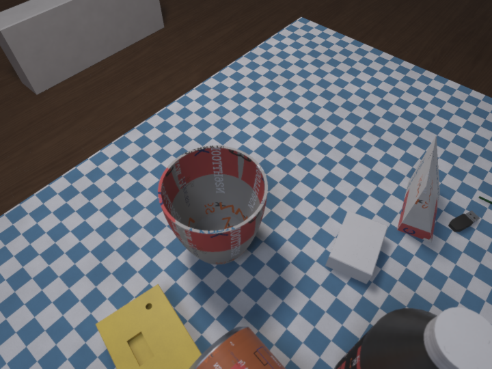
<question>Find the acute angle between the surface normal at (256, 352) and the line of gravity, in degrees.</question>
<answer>41 degrees</answer>
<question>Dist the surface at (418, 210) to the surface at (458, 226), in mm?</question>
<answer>71 mm</answer>
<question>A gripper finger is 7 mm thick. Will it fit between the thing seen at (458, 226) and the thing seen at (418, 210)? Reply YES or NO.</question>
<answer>YES</answer>
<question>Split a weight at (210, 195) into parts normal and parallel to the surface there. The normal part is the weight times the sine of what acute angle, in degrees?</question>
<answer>14 degrees</answer>
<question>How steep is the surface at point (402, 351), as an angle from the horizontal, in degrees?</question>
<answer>61 degrees</answer>
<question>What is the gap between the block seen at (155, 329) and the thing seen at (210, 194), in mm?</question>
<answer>41 mm</answer>
